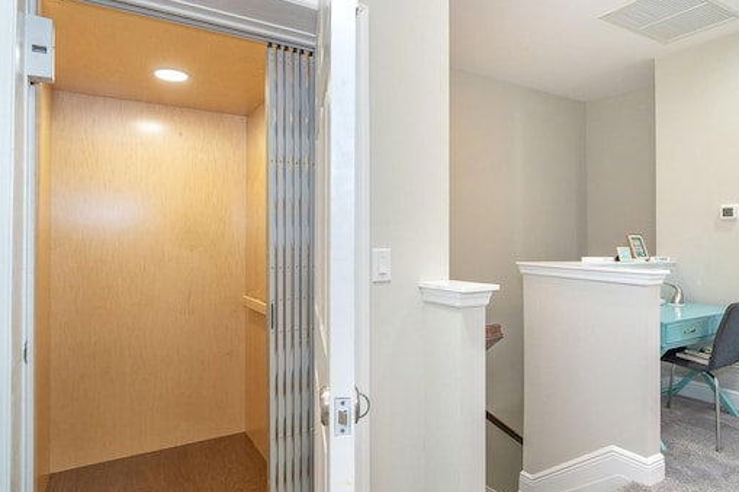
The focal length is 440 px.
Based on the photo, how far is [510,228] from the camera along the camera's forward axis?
397cm

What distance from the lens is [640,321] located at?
2079 millimetres

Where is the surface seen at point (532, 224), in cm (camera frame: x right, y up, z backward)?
(155, 21, -411)

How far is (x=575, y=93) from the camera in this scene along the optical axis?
4.21 m

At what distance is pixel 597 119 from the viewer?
439cm

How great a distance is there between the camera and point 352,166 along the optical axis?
0.73 metres

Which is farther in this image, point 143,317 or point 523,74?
point 523,74

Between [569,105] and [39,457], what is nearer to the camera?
[39,457]

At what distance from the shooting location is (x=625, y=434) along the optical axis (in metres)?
2.16

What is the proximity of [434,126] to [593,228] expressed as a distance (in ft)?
11.2

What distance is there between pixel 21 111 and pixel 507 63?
10.9 ft

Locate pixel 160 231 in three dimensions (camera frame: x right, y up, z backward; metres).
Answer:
(-1.46, 0.10, -3.09)

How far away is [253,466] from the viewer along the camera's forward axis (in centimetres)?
283

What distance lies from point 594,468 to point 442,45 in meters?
2.23

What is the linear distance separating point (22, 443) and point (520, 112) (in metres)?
4.08

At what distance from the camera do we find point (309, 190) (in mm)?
1832

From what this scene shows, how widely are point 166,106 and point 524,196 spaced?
3.09m

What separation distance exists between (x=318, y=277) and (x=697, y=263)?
10.2 feet

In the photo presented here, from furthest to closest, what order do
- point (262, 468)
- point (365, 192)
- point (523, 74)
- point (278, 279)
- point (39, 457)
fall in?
point (523, 74), point (262, 468), point (39, 457), point (278, 279), point (365, 192)

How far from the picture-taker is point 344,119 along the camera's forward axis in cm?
72

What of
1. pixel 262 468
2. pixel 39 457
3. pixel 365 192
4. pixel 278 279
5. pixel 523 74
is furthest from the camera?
pixel 523 74

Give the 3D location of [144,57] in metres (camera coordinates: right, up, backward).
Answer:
(-1.17, 0.99, -2.28)

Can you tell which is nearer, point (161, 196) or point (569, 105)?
point (161, 196)
